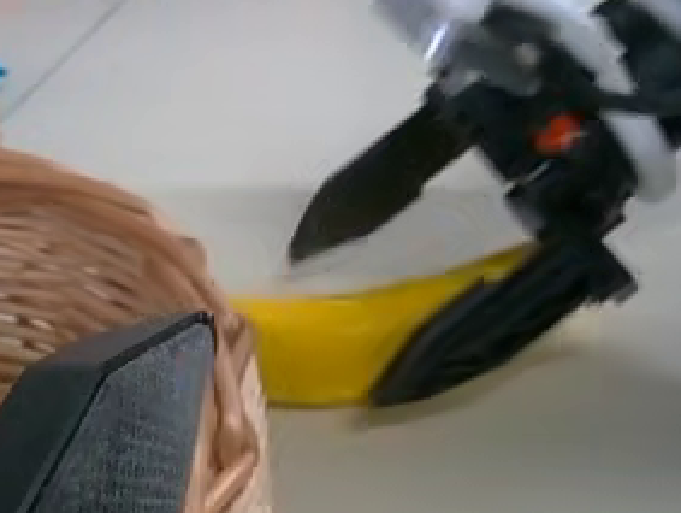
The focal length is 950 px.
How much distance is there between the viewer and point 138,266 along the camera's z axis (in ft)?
0.77

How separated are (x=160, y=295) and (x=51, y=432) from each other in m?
0.16

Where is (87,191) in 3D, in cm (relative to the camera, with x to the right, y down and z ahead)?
(-6.1, -1.6, 24.2)

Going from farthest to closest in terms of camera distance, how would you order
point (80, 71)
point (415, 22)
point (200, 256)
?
1. point (80, 71)
2. point (415, 22)
3. point (200, 256)

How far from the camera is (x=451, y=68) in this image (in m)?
0.28

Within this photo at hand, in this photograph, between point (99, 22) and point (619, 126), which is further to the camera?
point (99, 22)

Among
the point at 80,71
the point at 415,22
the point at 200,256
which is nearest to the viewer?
the point at 200,256

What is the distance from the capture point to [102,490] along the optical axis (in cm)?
7.7

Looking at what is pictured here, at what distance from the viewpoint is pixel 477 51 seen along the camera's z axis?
0.27 m

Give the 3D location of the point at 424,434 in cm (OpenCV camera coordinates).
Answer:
(2.6, 5.5, 29.1)

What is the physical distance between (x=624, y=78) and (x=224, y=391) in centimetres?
16.1

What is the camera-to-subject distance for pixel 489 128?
28.4cm

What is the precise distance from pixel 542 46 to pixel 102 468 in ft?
0.72

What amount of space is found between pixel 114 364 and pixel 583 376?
0.25m

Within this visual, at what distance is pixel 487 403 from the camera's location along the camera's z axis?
301 millimetres

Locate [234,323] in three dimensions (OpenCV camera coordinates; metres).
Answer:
(-0.022, 0.014, 0.204)

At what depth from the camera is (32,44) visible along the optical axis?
53.7 centimetres

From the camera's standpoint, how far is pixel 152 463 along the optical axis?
87mm

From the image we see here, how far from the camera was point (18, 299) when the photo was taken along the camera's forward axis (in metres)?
0.26

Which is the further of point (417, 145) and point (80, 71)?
point (80, 71)

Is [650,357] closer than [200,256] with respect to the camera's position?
No

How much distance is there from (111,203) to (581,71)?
13.4 cm

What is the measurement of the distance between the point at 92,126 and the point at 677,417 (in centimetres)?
30.1
